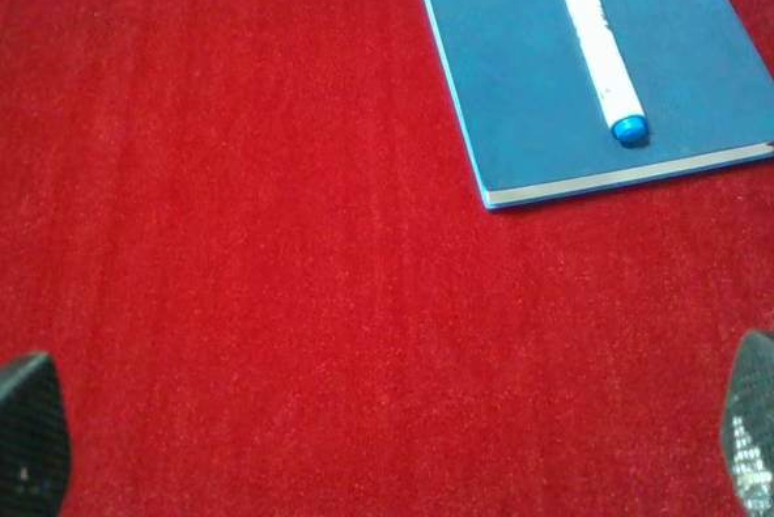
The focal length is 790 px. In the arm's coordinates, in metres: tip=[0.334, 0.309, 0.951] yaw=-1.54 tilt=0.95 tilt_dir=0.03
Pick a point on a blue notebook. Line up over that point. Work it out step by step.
Blue notebook: pixel (683, 47)
Going straight down, the gripper lands: below the image
Gap right in the image ~ 0.161 m
Gap up in the image ~ 0.242 m
Image right, in the arm's axes = (cos(yaw), sin(yaw)) = (cos(-1.54), sin(-1.54)) = (0.031, -1.000)
Image up, in the arm's axes = (-sin(yaw), cos(yaw)) = (1.000, 0.031)
Move = gap right * image right + gap up * image up = 0.161 * (0.031, -1.000) + 0.242 * (1.000, 0.031) = (0.247, -0.153) m
Goal = tip + move = (0.334, 0.309) + (0.247, -0.153) = (0.581, 0.156) m
Length of the move = sqrt(0.247**2 + (-0.153)**2) = 0.291 m
Lined up before the move (within 0.02 m)? 0.291 >= 0.02, so no
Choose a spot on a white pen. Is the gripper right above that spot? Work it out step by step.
White pen: pixel (594, 28)
Going straight down, the gripper lands: below the image
Gap right in the image ~ 0.114 m
Gap up in the image ~ 0.246 m
Image right, in the arm's axes = (cos(yaw), sin(yaw)) = (cos(-1.54), sin(-1.54)) = (0.031, -1.000)
Image up, in the arm's axes = (-sin(yaw), cos(yaw)) = (1.000, 0.031)
Move = gap right * image right + gap up * image up = 0.114 * (0.031, -1.000) + 0.246 * (1.000, 0.031) = (0.250, -0.106) m
Goal = tip + move = (0.334, 0.309) + (0.250, -0.106) = (0.584, 0.203) m
Length of the move = sqrt(0.250**2 + (-0.106)**2) = 0.272 m
Lined up (within 0.02 m)? 0.272 >= 0.02, so no
